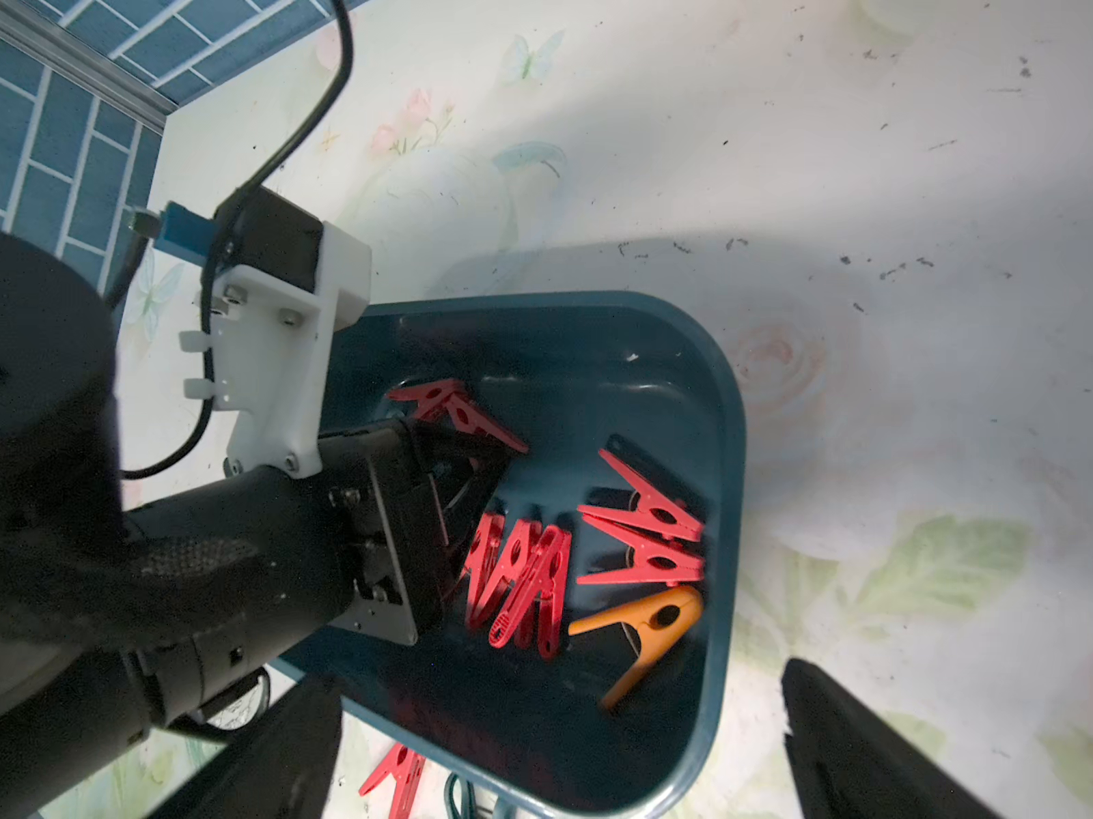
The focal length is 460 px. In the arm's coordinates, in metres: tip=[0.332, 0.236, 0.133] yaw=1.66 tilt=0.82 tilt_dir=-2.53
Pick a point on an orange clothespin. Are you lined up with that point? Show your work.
Orange clothespin: at (644, 612)
Where the gripper would land if lowered straight down: (677, 614)
Error right in the image ≈ -0.013 m
Error up in the image ≈ 0.000 m
Image right, in the arm's axes = (cos(yaw), sin(yaw)) = (cos(1.66), sin(1.66)) = (-0.089, 0.996)
Image up, in the arm's axes = (-sin(yaw), cos(yaw)) = (-0.996, -0.089)
Move = error right · image right + error up · image up = -0.013 · (-0.089, 0.996) + 0.000 · (-0.996, -0.089) = (0.001, -0.013) m
Target = tip + move = (0.332, 0.236) + (0.001, -0.013) = (0.333, 0.223) m
Length of the move = √(0.001² + (-0.013)²) = 0.013 m
Lined up (within 0.02 m)? 0.013 < 0.02, so yes
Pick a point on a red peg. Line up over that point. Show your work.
Red peg: at (662, 564)
Where the gripper would land if lowered straight down: (677, 614)
Error right in the image ≈ -0.006 m
Error up in the image ≈ 0.018 m
Image right, in the arm's axes = (cos(yaw), sin(yaw)) = (cos(1.66), sin(1.66)) = (-0.089, 0.996)
Image up, in the arm's axes = (-sin(yaw), cos(yaw)) = (-0.996, -0.089)
Move = error right · image right + error up · image up = -0.006 · (-0.089, 0.996) + 0.018 · (-0.996, -0.089) = (-0.017, -0.008) m
Target = tip + move = (0.332, 0.236) + (-0.017, -0.008) = (0.315, 0.228) m
Length of the move = √((-0.017)² + (-0.008)²) = 0.019 m
Lined up before the move (within 0.02 m)? 0.019 < 0.02, so yes
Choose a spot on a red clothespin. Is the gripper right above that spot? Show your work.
Red clothespin: at (398, 766)
Where the gripper would land if lowered straight down: (677, 614)
Error right in the image ≈ -0.149 m
Error up in the image ≈ -0.081 m
Image right, in the arm's axes = (cos(yaw), sin(yaw)) = (cos(1.66), sin(1.66)) = (-0.089, 0.996)
Image up, in the arm's axes = (-sin(yaw), cos(yaw)) = (-0.996, -0.089)
Move = error right · image right + error up · image up = -0.149 · (-0.089, 0.996) + (-0.081) · (-0.996, -0.089) = (0.094, -0.141) m
Target = tip + move = (0.332, 0.236) + (0.094, -0.141) = (0.426, 0.095) m
Length of the move = √(0.094² + (-0.141)²) = 0.169 m
Lined up (within 0.02 m)? 0.169 ≥ 0.02, so no
